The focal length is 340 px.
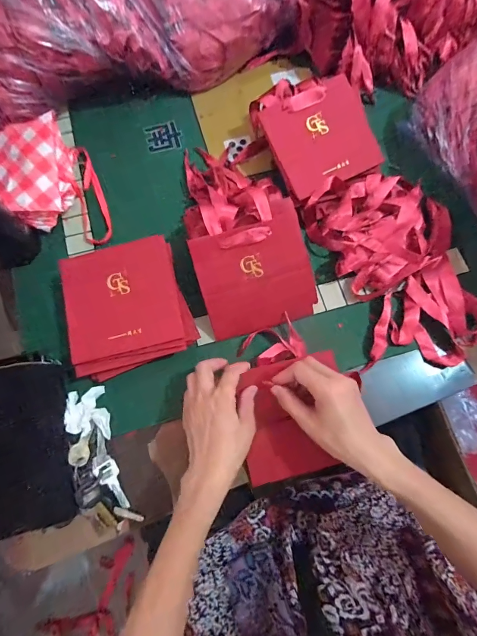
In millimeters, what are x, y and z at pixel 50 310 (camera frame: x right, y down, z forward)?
(-268, -11, 478)

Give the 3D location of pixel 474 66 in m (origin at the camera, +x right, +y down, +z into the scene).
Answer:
(0.309, -0.329, 0.440)

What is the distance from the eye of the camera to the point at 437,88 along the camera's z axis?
0.478 metres

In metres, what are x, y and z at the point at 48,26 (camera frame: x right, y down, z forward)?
(-0.247, -0.378, 0.437)

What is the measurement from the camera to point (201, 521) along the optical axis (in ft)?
1.079

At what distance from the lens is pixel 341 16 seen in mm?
495

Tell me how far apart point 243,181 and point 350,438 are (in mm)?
371

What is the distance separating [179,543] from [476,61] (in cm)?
66.9

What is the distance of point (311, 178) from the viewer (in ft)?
1.574

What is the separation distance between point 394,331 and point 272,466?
240mm

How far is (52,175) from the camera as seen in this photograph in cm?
46.9

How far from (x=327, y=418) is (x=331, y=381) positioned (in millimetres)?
38

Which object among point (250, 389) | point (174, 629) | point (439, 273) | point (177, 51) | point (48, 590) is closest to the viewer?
point (174, 629)

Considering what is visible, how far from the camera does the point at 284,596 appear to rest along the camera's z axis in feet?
1.316

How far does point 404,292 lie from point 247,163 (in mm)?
309

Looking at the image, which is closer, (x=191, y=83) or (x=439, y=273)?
(x=439, y=273)

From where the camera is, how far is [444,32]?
20.88 inches

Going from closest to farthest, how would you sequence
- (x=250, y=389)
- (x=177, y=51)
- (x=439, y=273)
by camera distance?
(x=250, y=389)
(x=439, y=273)
(x=177, y=51)

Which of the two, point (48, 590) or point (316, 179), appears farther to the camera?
point (48, 590)

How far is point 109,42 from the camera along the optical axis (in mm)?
467

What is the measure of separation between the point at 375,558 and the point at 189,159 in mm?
617

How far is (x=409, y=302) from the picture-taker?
458 millimetres

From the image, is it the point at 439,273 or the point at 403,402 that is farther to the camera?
the point at 403,402
